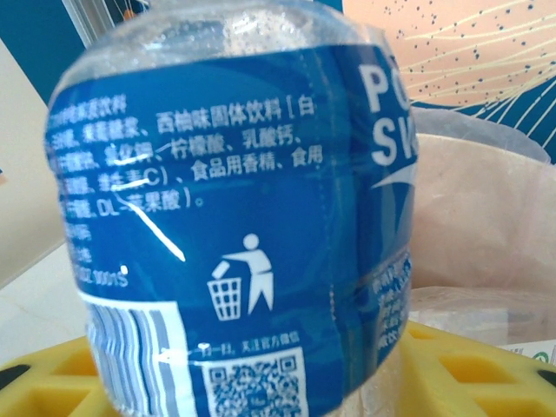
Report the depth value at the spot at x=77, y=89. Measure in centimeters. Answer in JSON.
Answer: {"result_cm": 5.5}
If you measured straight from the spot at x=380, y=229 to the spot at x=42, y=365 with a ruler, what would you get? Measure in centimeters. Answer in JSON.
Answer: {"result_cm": 6.8}
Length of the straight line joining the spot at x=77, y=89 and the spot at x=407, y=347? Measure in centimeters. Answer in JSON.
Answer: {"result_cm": 7.9}
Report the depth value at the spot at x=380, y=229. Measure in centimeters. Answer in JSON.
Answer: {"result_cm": 6.2}
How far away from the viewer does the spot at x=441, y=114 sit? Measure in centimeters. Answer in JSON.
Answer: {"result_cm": 21.2}
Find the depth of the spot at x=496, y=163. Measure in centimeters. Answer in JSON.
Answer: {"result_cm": 20.6}
